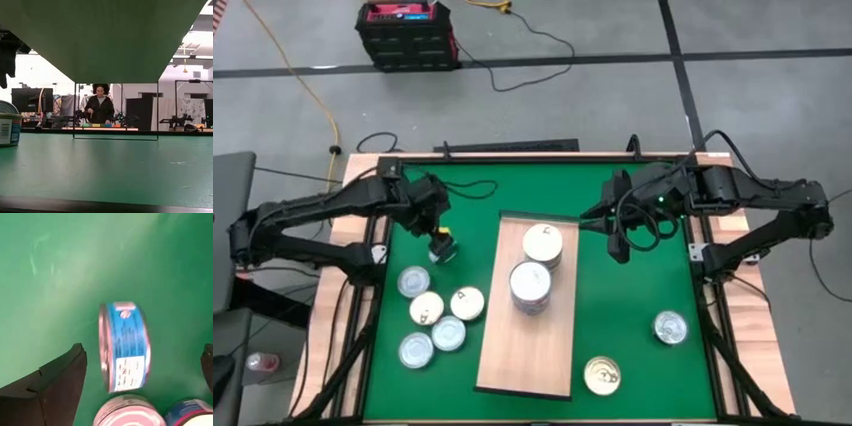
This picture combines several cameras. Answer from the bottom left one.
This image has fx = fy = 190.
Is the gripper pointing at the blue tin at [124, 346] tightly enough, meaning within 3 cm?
Yes.

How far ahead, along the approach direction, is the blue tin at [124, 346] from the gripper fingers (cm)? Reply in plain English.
Looking down the gripper's axis, the fingertips are behind the blue tin at [124, 346] by 3.4 cm.

